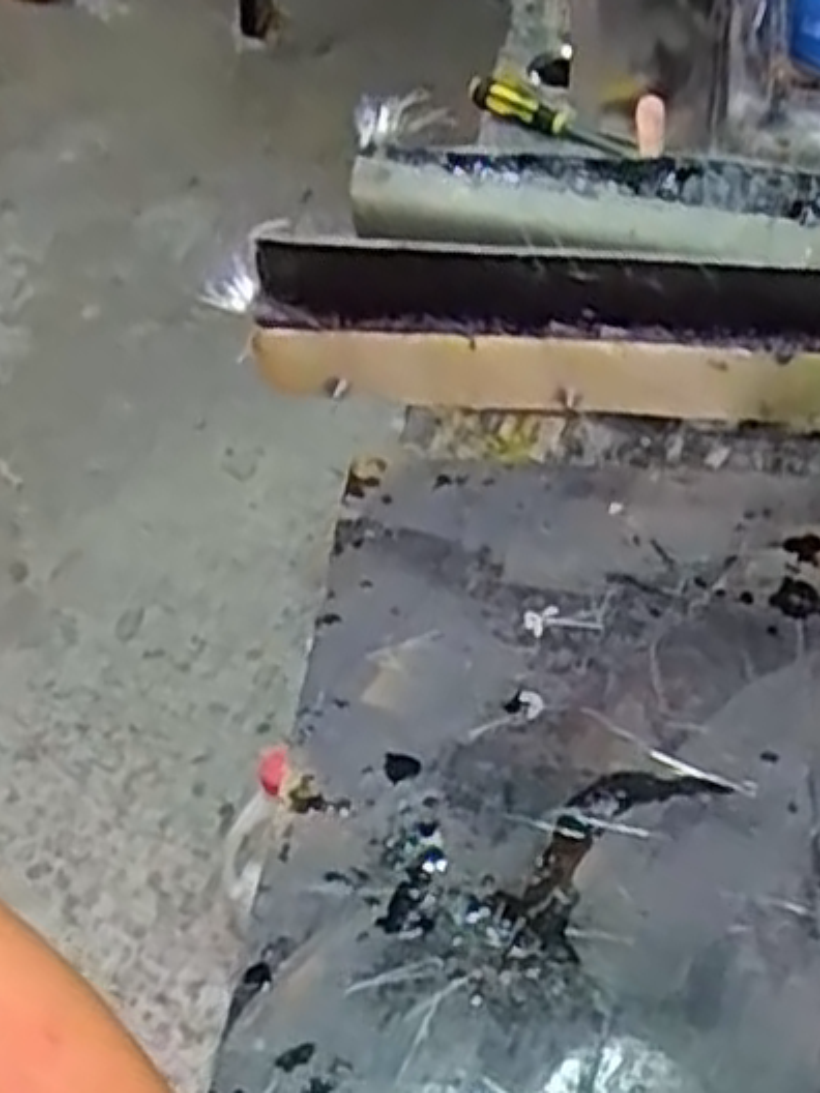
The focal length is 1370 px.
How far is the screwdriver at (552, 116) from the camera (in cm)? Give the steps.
Opposite edges: (468, 87), (638, 149)
Physical size across the line of sight ≈ 16.3 cm
Size in the image = √((638 − 468)² + (149 − 87)²) = 181 px
Distance = focal length × physical size ÷ size in the image = 1370 × 16.3 ÷ 181 = 123.4 cm
